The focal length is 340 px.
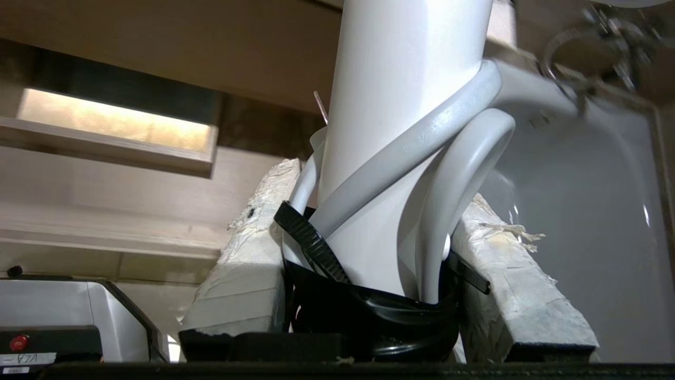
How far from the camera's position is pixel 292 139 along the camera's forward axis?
90.9 centimetres

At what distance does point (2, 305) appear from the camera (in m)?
0.62

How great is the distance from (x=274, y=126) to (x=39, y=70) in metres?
0.51

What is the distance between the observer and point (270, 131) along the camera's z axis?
35.02 inches

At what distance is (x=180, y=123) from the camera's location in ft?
2.66

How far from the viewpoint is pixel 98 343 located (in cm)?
65.3

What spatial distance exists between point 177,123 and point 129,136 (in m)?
0.11

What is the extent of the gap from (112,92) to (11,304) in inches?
18.33

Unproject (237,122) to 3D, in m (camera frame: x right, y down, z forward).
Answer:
(-0.260, -0.181, 0.863)

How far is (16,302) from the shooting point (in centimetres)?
62.4

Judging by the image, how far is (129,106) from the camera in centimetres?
77.0

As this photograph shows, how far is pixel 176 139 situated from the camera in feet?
2.64

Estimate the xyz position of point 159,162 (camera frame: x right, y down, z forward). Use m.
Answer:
(-0.421, -0.071, 0.787)

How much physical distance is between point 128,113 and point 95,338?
483mm

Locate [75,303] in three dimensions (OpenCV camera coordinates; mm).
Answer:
(-511, 214, 647)

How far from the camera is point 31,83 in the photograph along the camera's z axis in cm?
71.1
